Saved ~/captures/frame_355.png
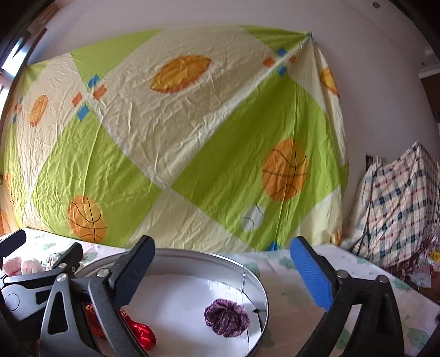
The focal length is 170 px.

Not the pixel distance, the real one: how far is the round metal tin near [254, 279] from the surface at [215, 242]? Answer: 21.5 cm
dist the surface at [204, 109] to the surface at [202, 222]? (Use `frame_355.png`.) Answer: 27.3 cm
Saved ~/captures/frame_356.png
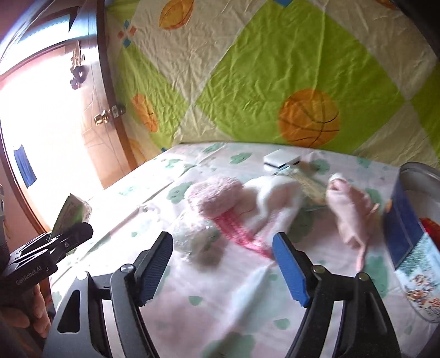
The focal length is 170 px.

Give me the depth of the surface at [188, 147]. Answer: 55.2 cm
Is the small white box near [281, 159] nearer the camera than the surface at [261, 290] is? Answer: No
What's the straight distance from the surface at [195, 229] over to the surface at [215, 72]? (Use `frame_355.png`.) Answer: 40.5 cm
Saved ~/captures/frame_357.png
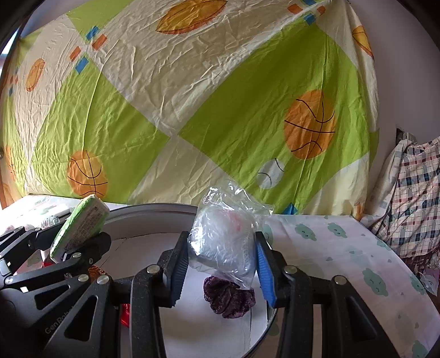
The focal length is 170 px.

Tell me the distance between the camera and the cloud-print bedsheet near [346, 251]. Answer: 24.5 cm
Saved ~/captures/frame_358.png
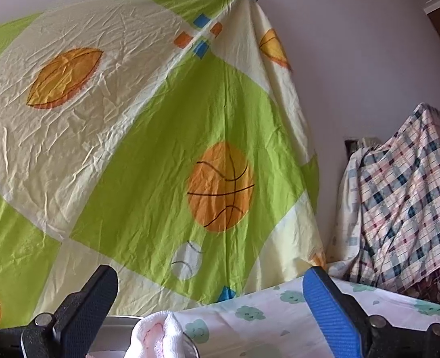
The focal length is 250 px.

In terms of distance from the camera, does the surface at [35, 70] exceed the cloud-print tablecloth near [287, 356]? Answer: Yes
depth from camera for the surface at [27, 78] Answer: 33.2 cm
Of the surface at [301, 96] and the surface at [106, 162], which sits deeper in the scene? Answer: The surface at [301, 96]
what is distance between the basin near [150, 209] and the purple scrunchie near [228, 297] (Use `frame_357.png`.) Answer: 18.9 cm
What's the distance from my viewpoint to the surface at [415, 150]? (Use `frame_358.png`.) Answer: 48.5 cm
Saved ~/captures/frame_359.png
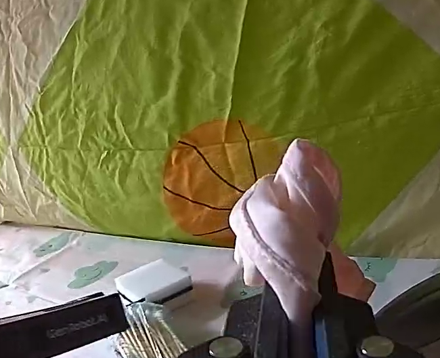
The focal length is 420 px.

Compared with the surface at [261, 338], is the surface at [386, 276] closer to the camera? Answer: No
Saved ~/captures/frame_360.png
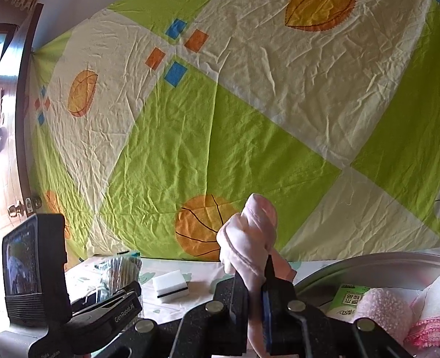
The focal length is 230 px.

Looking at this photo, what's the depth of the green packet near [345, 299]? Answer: 20.4 cm
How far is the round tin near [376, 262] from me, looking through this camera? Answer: 22.6 cm
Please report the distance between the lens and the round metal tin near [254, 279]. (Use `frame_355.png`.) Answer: 21.1 cm
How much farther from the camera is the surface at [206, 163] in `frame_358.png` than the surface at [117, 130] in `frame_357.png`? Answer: 13.8 cm
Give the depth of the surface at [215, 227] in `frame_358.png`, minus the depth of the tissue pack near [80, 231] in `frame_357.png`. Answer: 35.0 cm
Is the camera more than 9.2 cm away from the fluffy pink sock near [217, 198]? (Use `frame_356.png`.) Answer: Yes
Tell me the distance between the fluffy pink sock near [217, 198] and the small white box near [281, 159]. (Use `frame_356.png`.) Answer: 16.9 cm
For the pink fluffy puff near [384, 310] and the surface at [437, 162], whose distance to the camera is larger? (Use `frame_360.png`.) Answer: The surface at [437, 162]
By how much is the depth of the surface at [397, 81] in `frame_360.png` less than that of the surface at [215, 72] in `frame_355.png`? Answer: 10.5 cm
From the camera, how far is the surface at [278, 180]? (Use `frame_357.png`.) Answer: 37.3 cm
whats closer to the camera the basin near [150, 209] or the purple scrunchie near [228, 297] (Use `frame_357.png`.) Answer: The purple scrunchie
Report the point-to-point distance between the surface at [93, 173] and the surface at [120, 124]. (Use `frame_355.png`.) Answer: 13.8 cm
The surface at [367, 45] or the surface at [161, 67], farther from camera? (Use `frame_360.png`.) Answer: The surface at [161, 67]
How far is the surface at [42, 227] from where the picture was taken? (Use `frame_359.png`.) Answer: 59.6 cm
